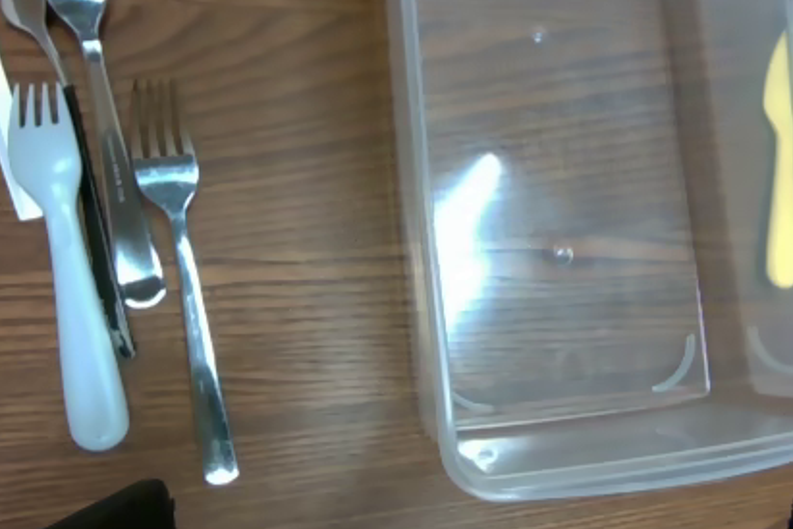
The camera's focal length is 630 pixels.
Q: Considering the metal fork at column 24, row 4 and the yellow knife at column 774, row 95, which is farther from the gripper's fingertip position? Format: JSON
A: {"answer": "yellow knife"}
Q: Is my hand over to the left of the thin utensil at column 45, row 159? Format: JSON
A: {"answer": false}
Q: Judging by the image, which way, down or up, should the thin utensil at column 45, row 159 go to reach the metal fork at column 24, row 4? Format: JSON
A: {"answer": "up"}
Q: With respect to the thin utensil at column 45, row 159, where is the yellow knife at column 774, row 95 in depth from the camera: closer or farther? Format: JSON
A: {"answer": "farther"}
